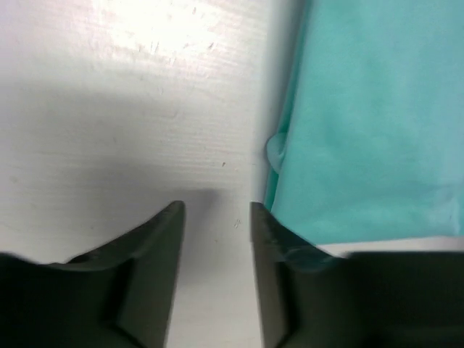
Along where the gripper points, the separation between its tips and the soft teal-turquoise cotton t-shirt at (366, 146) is 0.04 meters.
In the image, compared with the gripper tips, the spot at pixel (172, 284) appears lower.
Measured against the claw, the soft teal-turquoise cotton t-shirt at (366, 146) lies right.
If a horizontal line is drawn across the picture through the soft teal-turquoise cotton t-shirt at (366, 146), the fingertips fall below it.
